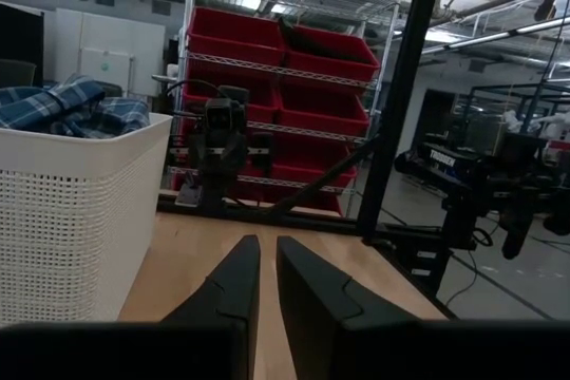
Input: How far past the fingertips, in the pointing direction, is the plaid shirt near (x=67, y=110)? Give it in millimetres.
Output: 175
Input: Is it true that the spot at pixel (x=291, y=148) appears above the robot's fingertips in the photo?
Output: yes
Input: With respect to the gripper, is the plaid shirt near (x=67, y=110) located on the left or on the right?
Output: left
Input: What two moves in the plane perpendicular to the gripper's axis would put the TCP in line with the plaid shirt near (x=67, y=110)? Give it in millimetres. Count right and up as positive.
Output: [-146, 25]
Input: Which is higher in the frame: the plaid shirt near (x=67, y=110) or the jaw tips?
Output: the plaid shirt near (x=67, y=110)
